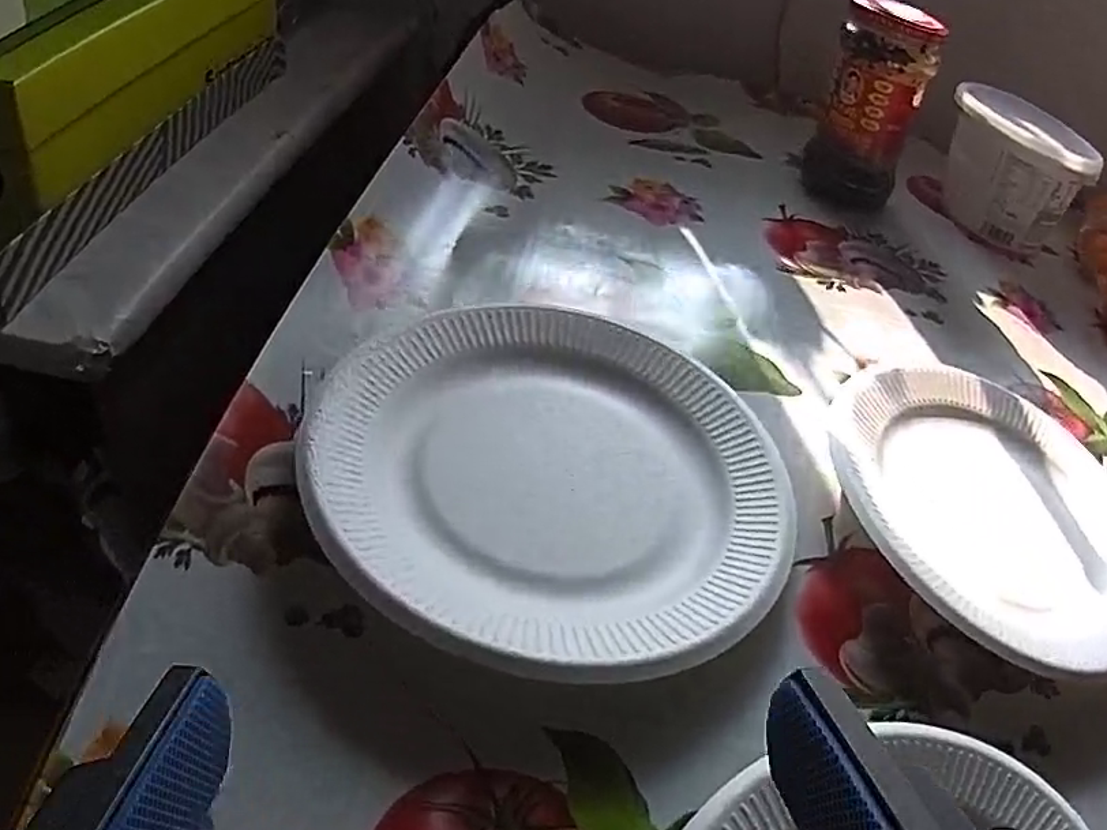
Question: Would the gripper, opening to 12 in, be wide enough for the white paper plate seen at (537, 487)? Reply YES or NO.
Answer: YES

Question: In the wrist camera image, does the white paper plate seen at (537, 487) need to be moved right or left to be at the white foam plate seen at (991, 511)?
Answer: right

